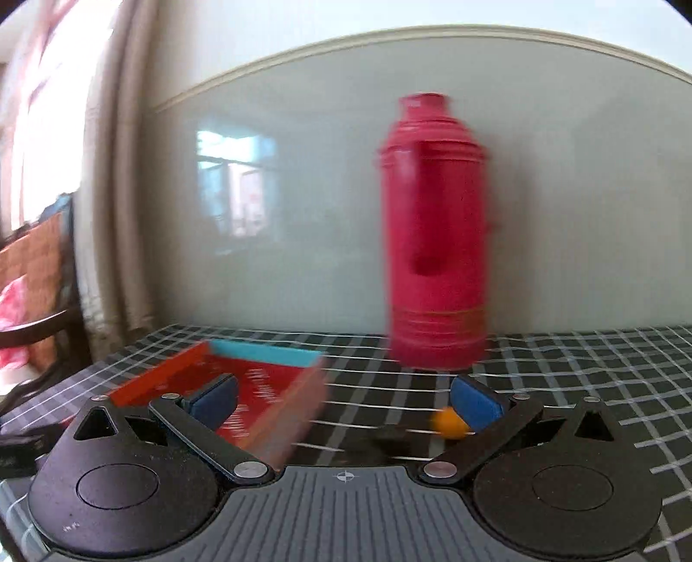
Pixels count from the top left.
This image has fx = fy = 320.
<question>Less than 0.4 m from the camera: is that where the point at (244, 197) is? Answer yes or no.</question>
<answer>no</answer>
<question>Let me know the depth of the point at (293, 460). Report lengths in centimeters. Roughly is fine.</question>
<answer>approximately 25 cm</answer>
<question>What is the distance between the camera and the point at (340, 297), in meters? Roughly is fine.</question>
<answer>approximately 0.57 m</answer>
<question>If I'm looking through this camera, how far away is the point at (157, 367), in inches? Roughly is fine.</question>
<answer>approximately 12 in</answer>
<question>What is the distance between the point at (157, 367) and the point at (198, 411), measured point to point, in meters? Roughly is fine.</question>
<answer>approximately 0.27 m</answer>
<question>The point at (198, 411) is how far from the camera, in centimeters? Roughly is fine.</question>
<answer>approximately 9 cm</answer>
